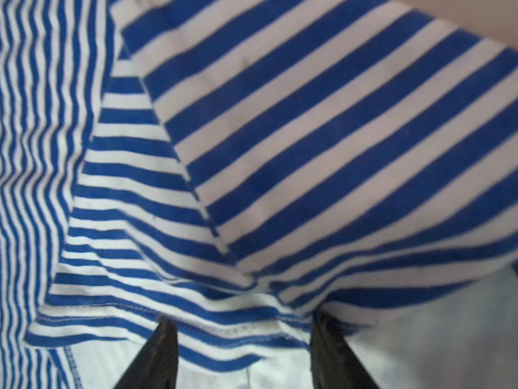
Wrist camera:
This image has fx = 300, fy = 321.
Is the striped cloth located at (333, 157) inside 3.2 centimeters of the manipulator's finger tips? Answer: no
